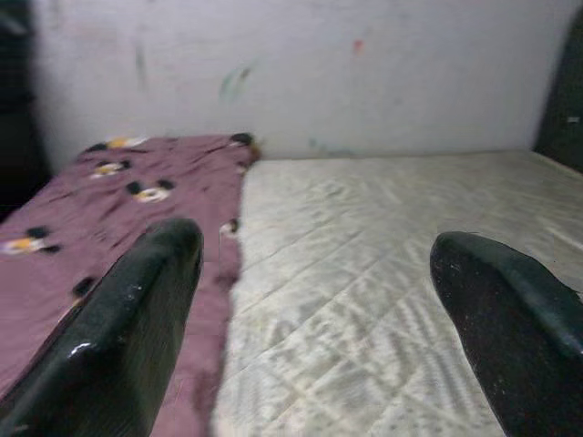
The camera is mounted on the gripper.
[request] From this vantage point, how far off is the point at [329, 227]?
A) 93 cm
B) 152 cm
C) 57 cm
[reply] A
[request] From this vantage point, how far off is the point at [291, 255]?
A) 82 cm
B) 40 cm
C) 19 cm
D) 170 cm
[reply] A
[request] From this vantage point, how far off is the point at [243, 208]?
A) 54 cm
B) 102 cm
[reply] B
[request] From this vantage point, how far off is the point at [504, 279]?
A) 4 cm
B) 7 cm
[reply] B
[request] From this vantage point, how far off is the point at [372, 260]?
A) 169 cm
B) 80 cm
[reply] B
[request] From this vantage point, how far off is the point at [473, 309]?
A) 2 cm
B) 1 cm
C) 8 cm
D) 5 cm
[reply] C
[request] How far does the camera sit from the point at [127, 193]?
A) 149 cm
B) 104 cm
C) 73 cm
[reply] B
